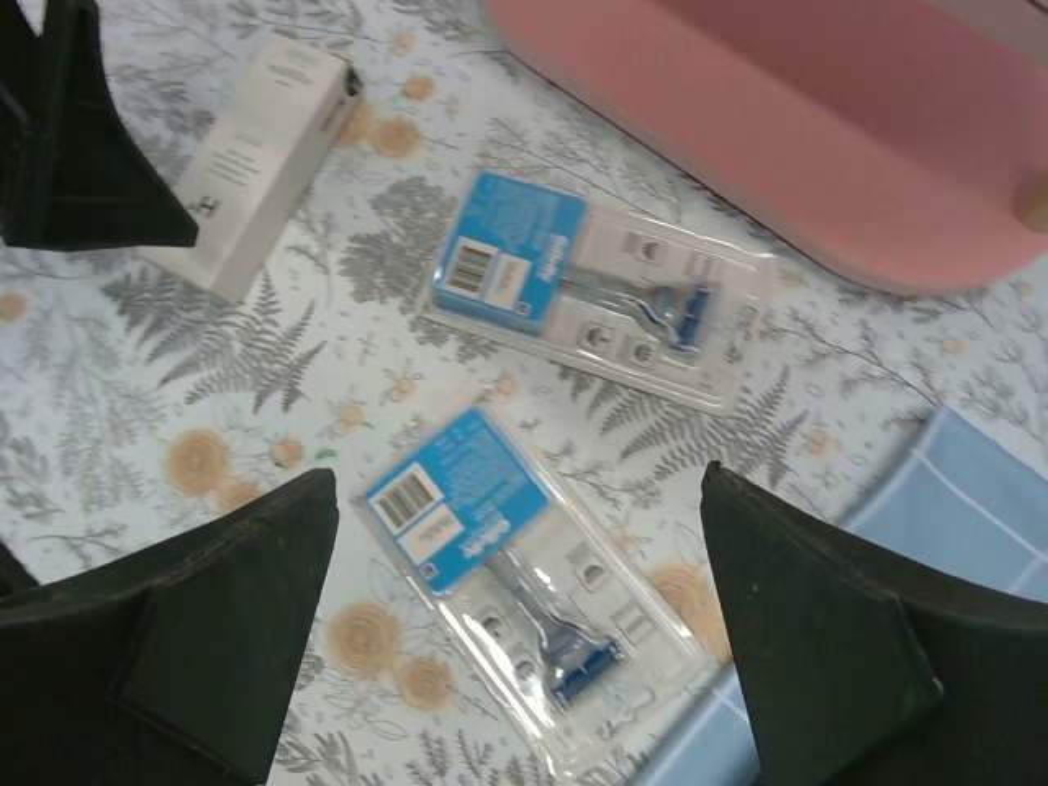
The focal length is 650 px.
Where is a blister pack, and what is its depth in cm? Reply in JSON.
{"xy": [580, 650], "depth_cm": 34.3}
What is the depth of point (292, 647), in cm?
12.0
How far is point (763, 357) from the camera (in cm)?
36.9
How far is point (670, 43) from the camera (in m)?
0.382
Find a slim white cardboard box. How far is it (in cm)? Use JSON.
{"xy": [264, 151], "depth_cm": 38.3}
